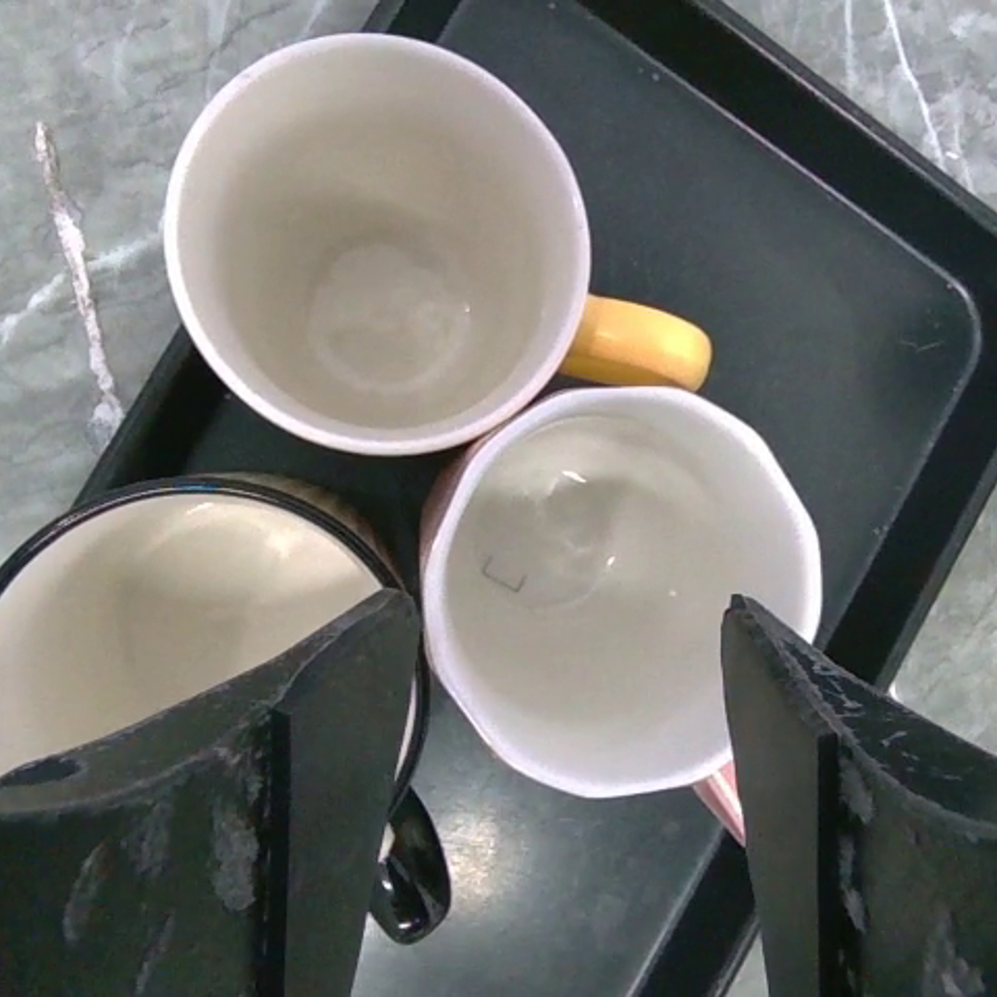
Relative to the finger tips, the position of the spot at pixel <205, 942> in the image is lower.
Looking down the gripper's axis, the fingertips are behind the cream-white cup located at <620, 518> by 0.091 m.
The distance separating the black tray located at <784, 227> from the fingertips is 0.201 m.
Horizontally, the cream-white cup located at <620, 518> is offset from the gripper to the right.
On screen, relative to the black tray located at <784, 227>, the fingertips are lower.
